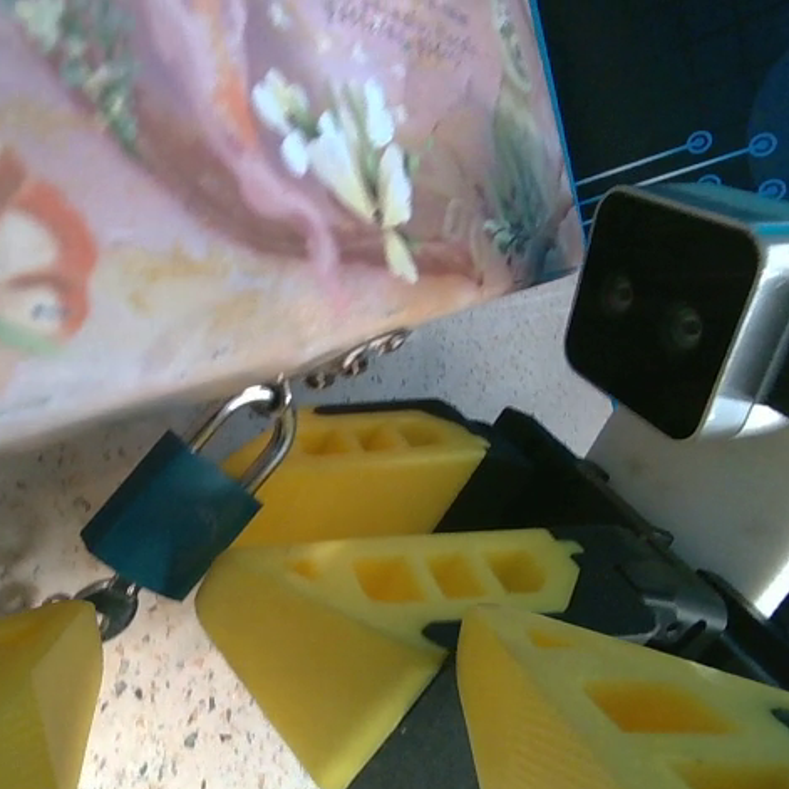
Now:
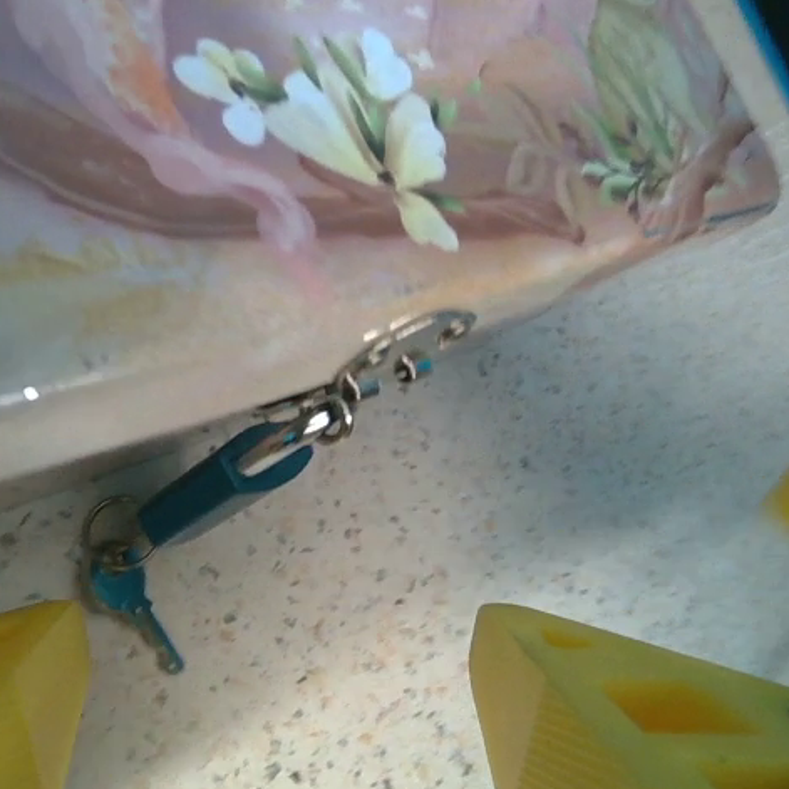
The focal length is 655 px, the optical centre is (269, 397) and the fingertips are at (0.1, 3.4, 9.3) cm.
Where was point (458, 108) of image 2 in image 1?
[419, 161]
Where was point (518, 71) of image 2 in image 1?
[454, 134]
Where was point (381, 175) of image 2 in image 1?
[374, 213]
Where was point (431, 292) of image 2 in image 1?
[401, 315]
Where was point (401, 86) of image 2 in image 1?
[387, 135]
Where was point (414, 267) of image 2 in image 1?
[392, 294]
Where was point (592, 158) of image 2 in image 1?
[490, 216]
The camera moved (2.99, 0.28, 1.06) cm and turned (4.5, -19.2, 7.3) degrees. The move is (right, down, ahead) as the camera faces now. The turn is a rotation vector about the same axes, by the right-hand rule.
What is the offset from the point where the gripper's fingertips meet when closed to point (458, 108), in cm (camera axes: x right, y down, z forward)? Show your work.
Match in image 1: (419, 161)
Lens distortion: small
Without the rotation = (419, 161) rotated by (-4.5, 19.2, -7.3) degrees = (637, 156)
Shift in x = 637 - 458 = 179 px
Pixels from centre = 637 - 269 = 368 px
Depth = (focal length * move right - pixels from centre * move ahead) / shift = (655 * 2.99 - 368 * 1.06) / 179 = (1958.45 - 390.08) / 179 = 1568.37 / 179 = 8.8 cm
Right of the camera = (x - centre x) * depth / focal length = (458 - 269) * 8.8 / 655 = 2.5 cm
Down from the camera = (y - centre y) * depth / focal length = (108 - 397) * 8.8 / 655 = -3.9 cm
From the fingertips = (right, down, depth) - fingertips = (2.5, -3.9, 8.8) - (0.1, 3.4, 9.3) = (2.4, -7.3, -0.5) cm
Between the fingers? no
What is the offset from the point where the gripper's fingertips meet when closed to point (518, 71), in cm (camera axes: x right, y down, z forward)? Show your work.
Match in image 1: (454, 134)
Lens distortion: small
Without the rotation = (454, 134) rotated by (-4.5, 19.2, -7.3) degrees = (676, 117)
Shift in x = 676 - 518 = 158 px
Pixels from centre = 676 - 269 = 407 px
Depth = (focal length * move right - pixels from centre * move ahead) / shift = (655 * 2.99 - 407 * 1.06) / 158 = (1958.45 - 431.42) / 158 = 1527.03 / 158 = 9.7 cm
Right of the camera = (x - centre x) * depth / focal length = (518 - 269) * 9.7 / 655 = 3.7 cm
Down from the camera = (y - centre y) * depth / focal length = (71 - 397) * 9.7 / 655 = -4.8 cm
From the fingertips = (right, down, depth) - fingertips = (3.7, -4.8, 9.7) - (0.1, 3.4, 9.3) = (3.6, -8.2, 0.4) cm
Between the fingers? no
